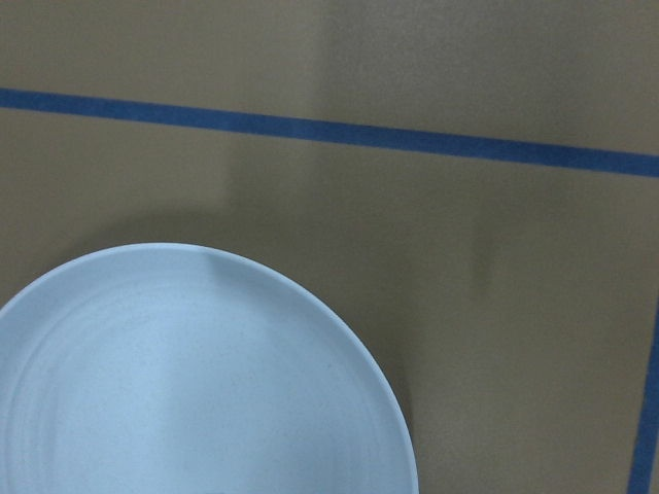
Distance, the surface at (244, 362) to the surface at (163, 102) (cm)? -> 13.6 cm
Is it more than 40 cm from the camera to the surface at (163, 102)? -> no
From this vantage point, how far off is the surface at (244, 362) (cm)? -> 23.4 cm
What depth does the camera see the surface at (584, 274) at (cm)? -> 22.4 cm
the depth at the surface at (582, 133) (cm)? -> 22.0 cm
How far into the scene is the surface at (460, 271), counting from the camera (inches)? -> 9.0 in
